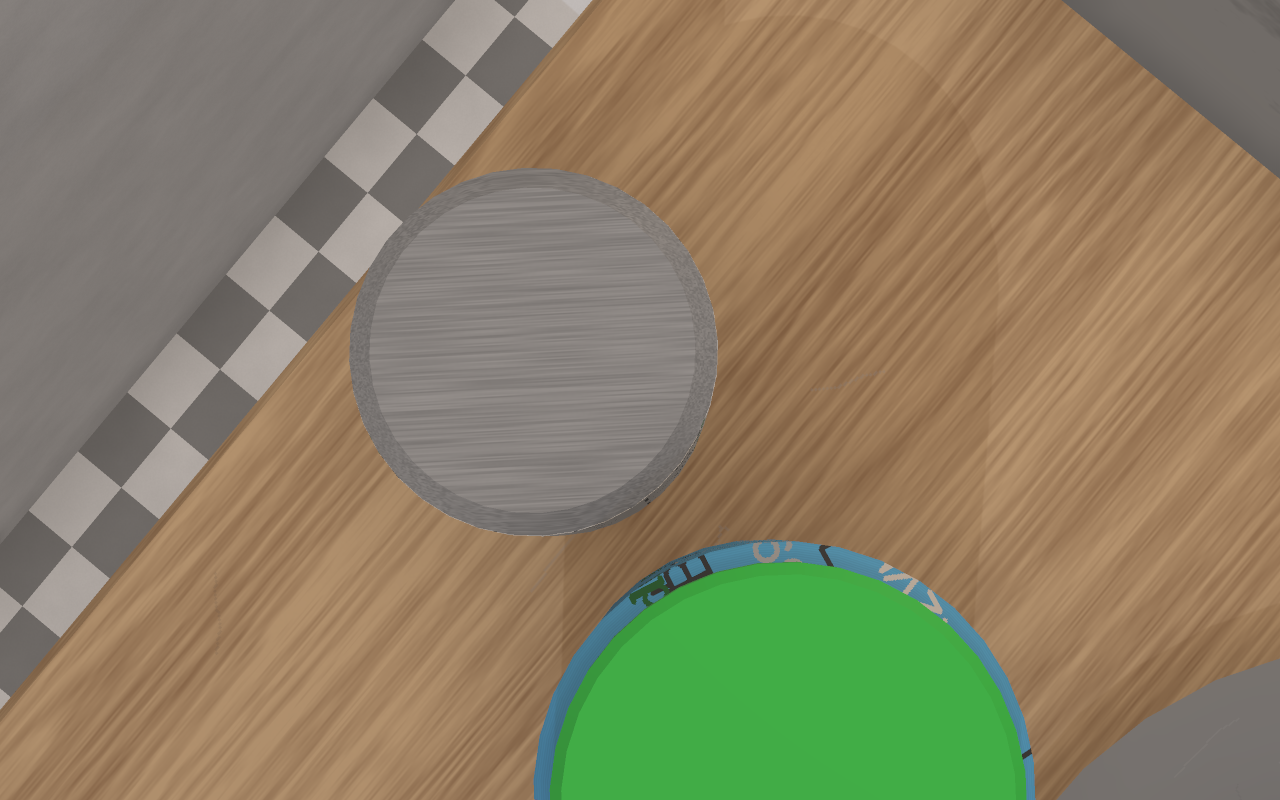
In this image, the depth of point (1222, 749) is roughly 66.4 centimetres.
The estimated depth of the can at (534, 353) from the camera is 56.0 centimetres.
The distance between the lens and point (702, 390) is 56.1 centimetres.
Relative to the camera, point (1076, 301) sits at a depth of 68.1 centimetres.
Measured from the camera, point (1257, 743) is 66.5 centimetres away.
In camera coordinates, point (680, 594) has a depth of 52.9 centimetres.
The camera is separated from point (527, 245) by 56.1 centimetres.
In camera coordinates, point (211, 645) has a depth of 68.0 centimetres.
